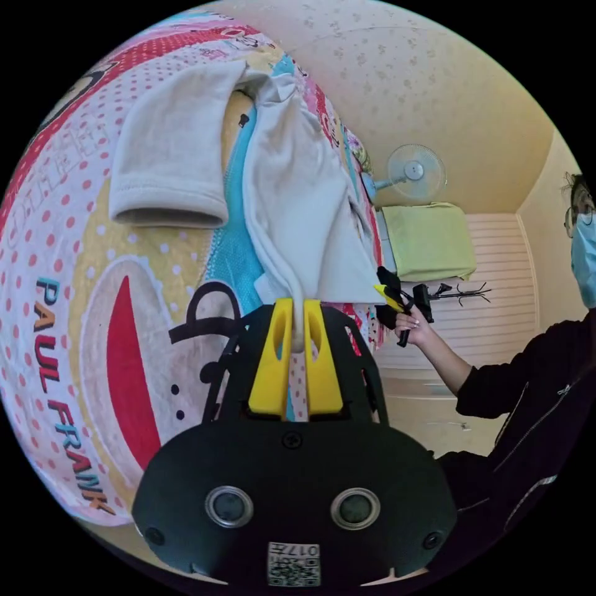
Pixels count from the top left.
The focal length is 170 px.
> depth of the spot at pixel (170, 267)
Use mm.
109 millimeters.
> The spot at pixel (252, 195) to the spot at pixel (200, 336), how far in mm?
150 millimeters.
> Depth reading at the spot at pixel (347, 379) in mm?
72 millimeters.
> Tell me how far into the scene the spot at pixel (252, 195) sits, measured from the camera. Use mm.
162 millimeters.
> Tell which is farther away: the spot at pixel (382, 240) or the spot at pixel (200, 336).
The spot at pixel (382, 240).
